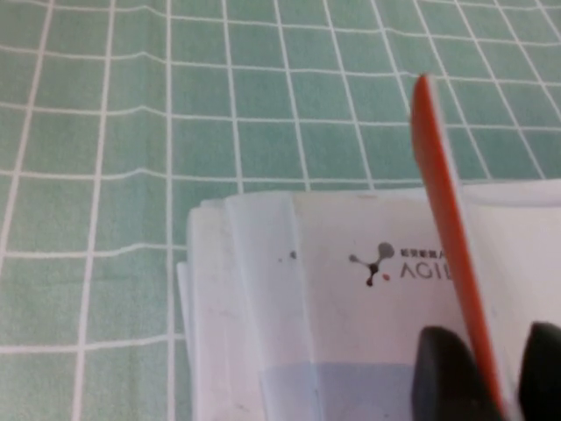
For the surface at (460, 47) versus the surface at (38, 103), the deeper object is the surface at (460, 47).
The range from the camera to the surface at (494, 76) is 40 centimetres.
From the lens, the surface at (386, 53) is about 40 centimetres away.
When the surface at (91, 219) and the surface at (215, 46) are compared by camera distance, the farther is the surface at (215, 46).
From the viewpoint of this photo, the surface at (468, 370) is 9 centimetres away.
